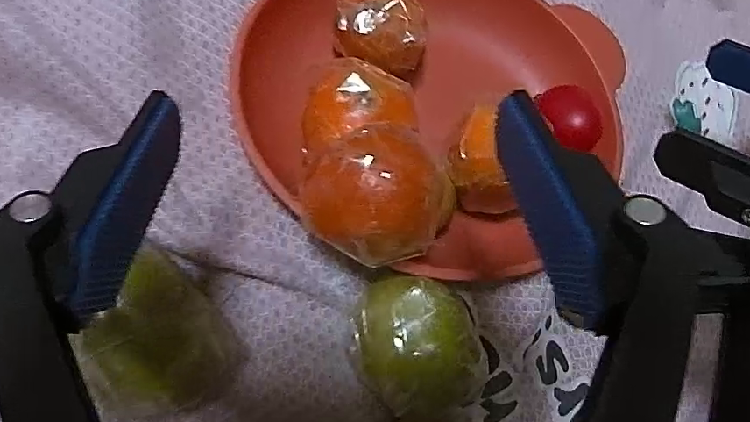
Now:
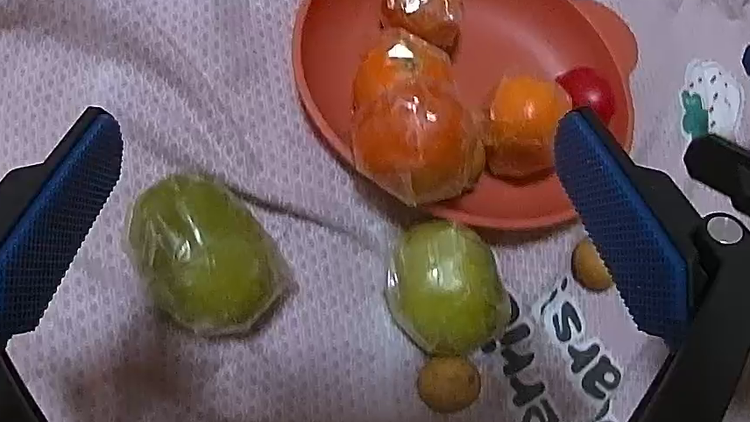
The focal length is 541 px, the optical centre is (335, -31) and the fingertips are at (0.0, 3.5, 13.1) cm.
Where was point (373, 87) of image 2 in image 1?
[323, 130]
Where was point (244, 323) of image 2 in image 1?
[188, 402]
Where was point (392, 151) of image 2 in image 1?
[343, 215]
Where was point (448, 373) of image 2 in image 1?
out of view
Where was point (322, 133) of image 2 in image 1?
[268, 183]
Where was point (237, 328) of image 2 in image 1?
[182, 405]
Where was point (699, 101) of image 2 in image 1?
[691, 108]
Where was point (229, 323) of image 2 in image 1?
[171, 404]
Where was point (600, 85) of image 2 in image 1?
[584, 105]
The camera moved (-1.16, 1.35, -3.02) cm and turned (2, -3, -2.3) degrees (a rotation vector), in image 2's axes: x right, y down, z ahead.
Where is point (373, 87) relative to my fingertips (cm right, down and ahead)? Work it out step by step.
In image 1: (323, 130)
Lens distortion: small
Without the rotation = (323, 130) rotated by (-2, 3, 2.3) degrees = (344, 151)
Disparity in y = 151 - 87 = 64 px
Pixels from centre = 151 - (-31) = 182 px
Depth = (focal length · move down - pixels from centre · move ahead) / disparity = (541 · 1.35 - 182 · (-3.02)) / 64 = (730.35 - (-549.64)) / 64 = 1279.99 / 64 = 20.0 cm
Right of the camera = (x - centre x) · depth / focal length = (373 - 335) · 20.0 / 541 = 1.4 cm
Down from the camera = (y - centre y) · depth / focal length = (87 - (-31)) · 20.0 / 541 = 4.4 cm
Offset = (right, down, depth) - fingertips = (1.4, 4.4, 20.0) - (0.0, 3.5, 13.1) = (1.4, 0.9, 6.9) cm
Is that point where the fingertips would close? no
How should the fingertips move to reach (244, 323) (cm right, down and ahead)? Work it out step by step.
In image 1: (188, 402)
Lens distortion: too large to triangulate
Depth ≈ 13.7 cm
Right of the camera ≈ -2.8 cm
Down from the camera ≈ 10.7 cm
Offset = (right, down, depth) - fingertips = (-2.8, 10.7, 13.7) - (0.0, 3.5, 13.1) = (-2.8, 7.2, 0.6) cm
Is that point where the fingertips would close? no
